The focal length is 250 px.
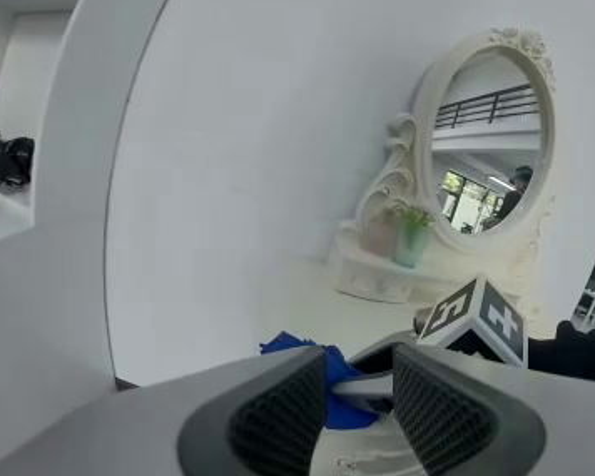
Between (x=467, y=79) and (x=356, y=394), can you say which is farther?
(x=467, y=79)

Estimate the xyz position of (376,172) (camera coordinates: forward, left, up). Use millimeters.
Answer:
(610, -199, 168)

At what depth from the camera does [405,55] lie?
0.508 metres

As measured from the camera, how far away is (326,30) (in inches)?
19.96

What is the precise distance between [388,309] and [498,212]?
19.54 inches

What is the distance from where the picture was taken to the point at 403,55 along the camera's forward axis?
50.9 centimetres

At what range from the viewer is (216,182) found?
632mm

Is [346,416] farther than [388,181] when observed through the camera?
No

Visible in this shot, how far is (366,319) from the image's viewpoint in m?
0.449

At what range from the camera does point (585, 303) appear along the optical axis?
9.589 feet

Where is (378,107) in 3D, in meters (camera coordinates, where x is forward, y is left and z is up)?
(0.560, -0.191, 0.328)

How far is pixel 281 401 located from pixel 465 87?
767mm

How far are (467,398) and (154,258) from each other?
771 millimetres

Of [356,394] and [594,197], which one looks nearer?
[356,394]

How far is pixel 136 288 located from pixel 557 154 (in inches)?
53.58

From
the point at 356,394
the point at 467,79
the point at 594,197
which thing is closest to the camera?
the point at 356,394

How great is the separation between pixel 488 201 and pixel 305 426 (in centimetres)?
78.1

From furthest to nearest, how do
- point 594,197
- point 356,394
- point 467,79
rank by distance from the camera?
1. point 594,197
2. point 467,79
3. point 356,394

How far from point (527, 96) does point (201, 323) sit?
121.9 cm

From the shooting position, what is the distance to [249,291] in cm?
70.5

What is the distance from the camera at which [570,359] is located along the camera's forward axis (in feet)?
0.402

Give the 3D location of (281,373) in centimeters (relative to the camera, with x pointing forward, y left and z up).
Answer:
(9.0, 0.7, -5.0)

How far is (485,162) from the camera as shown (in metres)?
0.574
